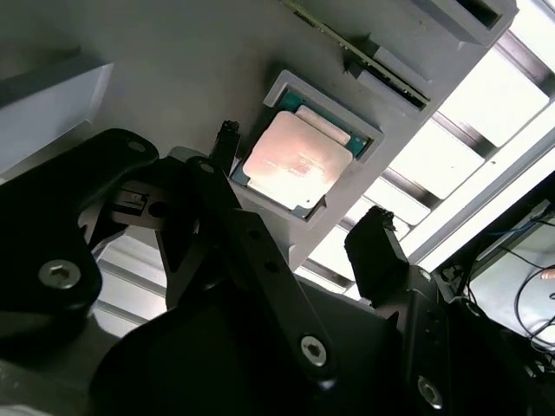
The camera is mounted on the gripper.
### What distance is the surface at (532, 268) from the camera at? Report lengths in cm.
115.5 cm

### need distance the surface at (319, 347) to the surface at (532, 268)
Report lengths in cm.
140.2 cm

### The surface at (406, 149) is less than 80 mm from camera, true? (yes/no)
No

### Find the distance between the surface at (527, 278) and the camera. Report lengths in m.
1.180 m

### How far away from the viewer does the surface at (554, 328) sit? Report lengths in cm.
132.5 cm

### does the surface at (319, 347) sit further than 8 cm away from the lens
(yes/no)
No

